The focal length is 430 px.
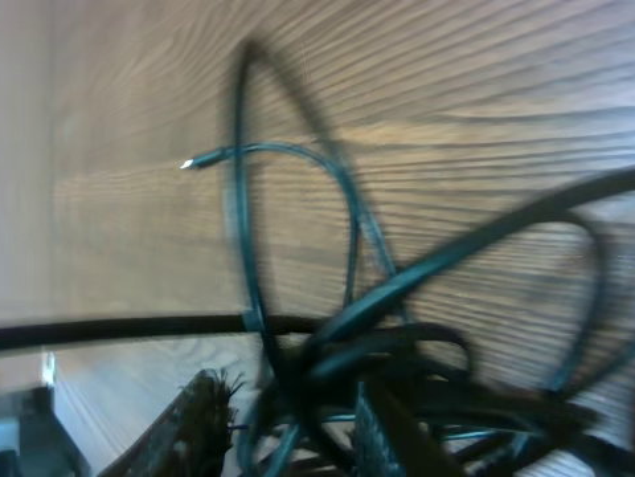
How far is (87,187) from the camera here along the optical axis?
1.984 ft

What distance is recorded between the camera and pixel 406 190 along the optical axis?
225 mm

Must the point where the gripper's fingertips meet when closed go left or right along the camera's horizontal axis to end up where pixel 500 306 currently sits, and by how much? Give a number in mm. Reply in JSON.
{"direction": "right", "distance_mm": 85}

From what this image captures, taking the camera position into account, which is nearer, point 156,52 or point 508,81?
point 508,81

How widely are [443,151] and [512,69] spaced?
44 mm

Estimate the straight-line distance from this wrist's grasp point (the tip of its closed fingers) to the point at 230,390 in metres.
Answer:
0.270

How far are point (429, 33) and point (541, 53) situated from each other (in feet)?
0.188

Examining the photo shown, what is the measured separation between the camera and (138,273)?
0.474 m

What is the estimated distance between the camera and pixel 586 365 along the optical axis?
0.169 m

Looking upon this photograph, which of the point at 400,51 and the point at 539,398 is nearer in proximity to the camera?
the point at 539,398

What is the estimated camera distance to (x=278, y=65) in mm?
296

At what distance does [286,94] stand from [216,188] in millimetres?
107

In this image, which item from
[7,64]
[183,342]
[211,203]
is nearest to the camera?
[211,203]

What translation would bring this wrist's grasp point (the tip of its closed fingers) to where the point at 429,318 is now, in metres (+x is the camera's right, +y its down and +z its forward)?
(0.060, 0.005, 0.121)

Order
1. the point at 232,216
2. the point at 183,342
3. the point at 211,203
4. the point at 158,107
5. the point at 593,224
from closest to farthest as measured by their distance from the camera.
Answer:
the point at 593,224
the point at 232,216
the point at 211,203
the point at 183,342
the point at 158,107

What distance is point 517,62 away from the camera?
185mm

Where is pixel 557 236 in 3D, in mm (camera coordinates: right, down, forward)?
(95, -1, 175)

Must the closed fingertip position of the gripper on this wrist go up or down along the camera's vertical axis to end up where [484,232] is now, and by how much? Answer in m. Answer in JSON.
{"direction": "up", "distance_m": 0.037}

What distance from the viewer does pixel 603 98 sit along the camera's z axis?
0.536ft

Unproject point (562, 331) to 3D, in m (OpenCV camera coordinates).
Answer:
(0.097, 0.037, 0.174)

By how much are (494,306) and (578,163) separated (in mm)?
68

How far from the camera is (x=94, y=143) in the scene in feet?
1.913

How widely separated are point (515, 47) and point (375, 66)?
7.5 centimetres

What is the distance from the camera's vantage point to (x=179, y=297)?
1.324 feet

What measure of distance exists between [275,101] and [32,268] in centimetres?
68.4

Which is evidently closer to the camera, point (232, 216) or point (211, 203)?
point (232, 216)

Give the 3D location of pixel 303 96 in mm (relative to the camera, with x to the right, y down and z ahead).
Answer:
(-9, -92, 278)
